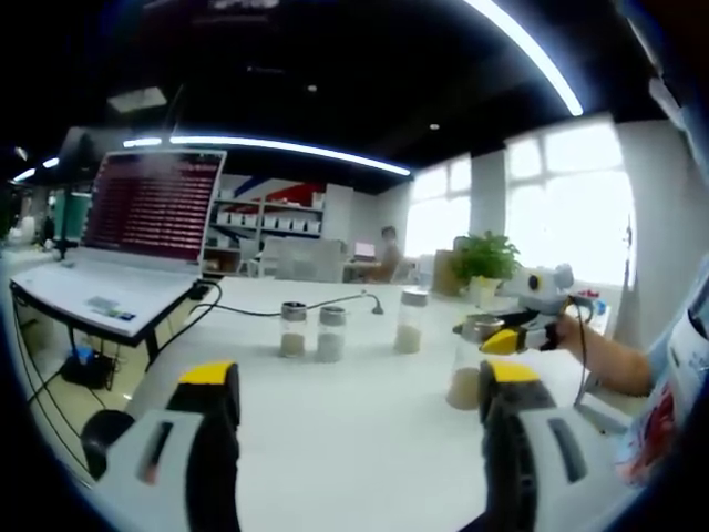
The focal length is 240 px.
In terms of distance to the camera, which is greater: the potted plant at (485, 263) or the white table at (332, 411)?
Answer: The potted plant.
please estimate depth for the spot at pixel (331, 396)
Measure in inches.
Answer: 10.7 inches.
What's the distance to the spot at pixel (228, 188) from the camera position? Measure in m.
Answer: 4.614 meters.
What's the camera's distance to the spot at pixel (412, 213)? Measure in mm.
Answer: 4498 millimeters.
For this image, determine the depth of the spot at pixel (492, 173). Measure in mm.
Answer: 2670 millimeters.
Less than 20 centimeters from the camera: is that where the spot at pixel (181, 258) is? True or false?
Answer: False.
